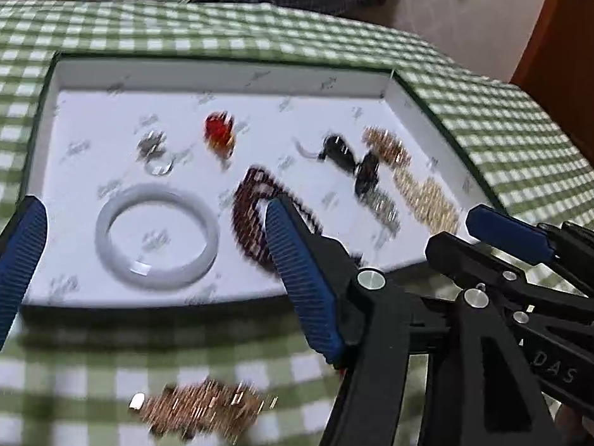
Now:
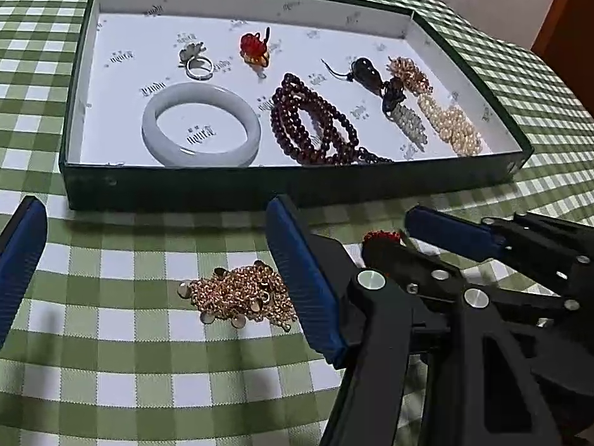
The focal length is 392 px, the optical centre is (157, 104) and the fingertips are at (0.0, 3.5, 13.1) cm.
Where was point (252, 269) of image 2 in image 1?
[201, 388]
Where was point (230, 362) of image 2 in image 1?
out of view
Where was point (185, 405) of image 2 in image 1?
out of view
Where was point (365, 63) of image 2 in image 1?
[337, 142]
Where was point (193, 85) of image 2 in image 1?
[150, 184]
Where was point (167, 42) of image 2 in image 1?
[128, 126]
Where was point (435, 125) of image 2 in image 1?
[410, 204]
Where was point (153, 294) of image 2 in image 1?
[104, 411]
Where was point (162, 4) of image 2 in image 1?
[124, 80]
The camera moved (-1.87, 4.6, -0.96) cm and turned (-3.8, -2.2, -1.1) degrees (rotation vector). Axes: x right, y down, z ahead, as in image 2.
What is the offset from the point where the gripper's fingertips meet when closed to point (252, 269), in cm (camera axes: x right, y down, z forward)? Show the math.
Match in image 1: (201, 388)
Lens distortion: too large to triangulate
Depth ≈ 16.1 cm
Right of the camera ≈ 4.2 cm
Down from the camera ≈ 7.4 cm
Offset = (right, down, depth) - fingertips = (4.2, 7.4, 16.1) - (0.0, 3.5, 13.1) = (4.2, 3.9, 3.0) cm
Between the fingers? no
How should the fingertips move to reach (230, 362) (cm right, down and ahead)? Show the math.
Match in image 1: out of view, so can't triangulate
Depth ≈ 13.0 cm
Right of the camera ≈ 2.9 cm
Down from the camera ≈ 10.3 cm
Offset = (right, down, depth) - fingertips = (2.9, 10.3, 13.0) - (0.0, 3.5, 13.1) = (2.9, 6.8, -0.1) cm
Between the fingers? no
